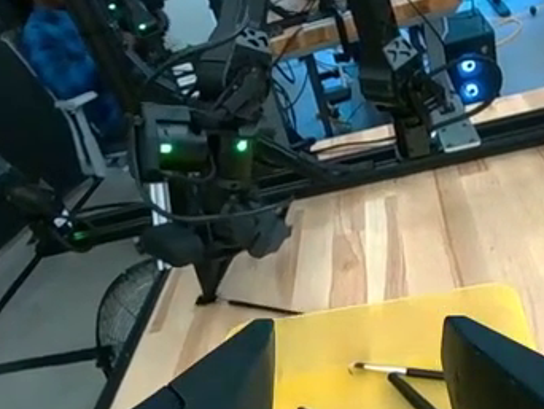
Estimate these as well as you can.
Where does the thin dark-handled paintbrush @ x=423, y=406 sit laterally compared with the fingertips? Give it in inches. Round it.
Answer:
Right: 3in.
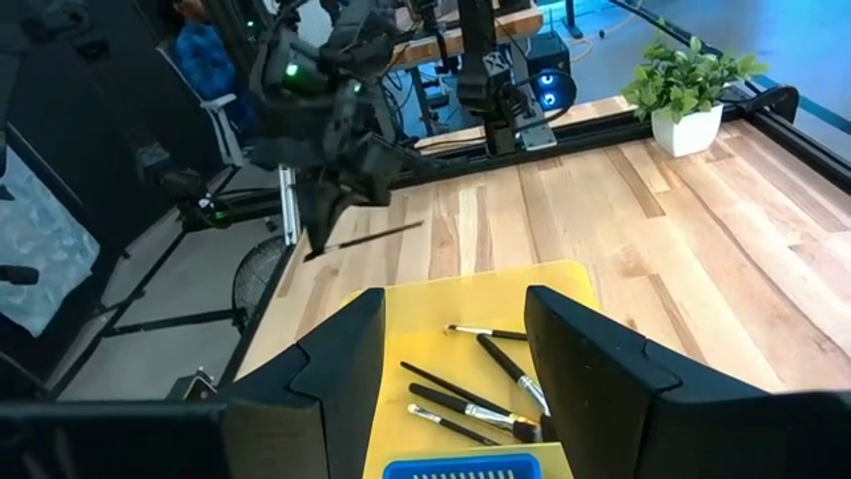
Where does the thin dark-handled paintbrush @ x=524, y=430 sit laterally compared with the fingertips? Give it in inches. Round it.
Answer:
Right: 3in.
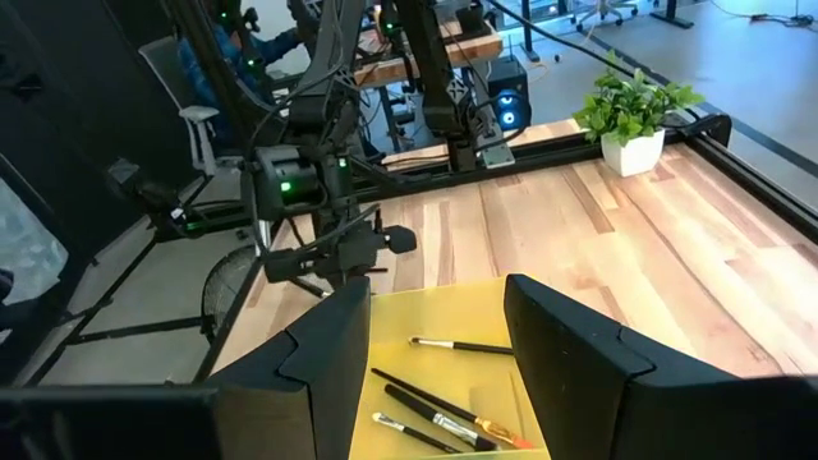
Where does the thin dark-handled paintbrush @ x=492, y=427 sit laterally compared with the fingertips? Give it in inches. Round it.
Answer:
Right: 3in.
